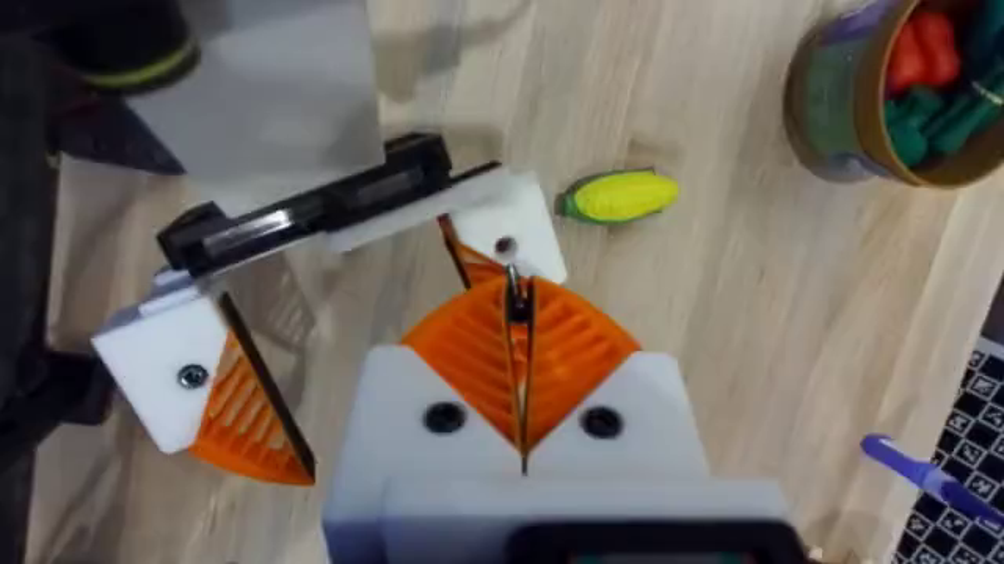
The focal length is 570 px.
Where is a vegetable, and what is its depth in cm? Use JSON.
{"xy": [618, 198], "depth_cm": 40.6}
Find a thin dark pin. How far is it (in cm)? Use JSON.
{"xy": [513, 290], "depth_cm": 19.1}
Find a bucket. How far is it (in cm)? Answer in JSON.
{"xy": [849, 108], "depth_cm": 39.5}
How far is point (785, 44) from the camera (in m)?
0.44
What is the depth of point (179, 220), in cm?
19.5
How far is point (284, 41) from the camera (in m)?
0.13
